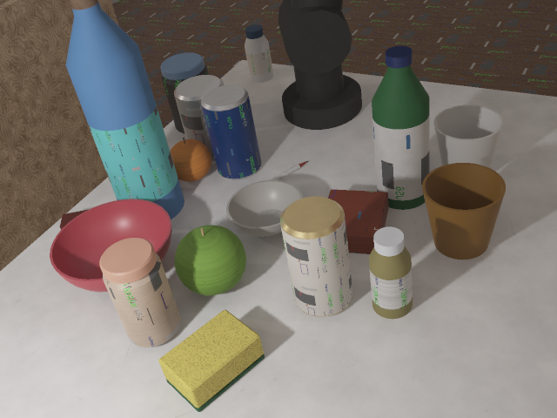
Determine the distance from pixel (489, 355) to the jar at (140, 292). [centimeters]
Approximately 35.3 centimetres.

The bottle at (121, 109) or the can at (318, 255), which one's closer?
It's the can.

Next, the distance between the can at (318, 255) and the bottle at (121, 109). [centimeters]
Around 30.5 centimetres.

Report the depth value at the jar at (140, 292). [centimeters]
The depth is 65.5 centimetres.

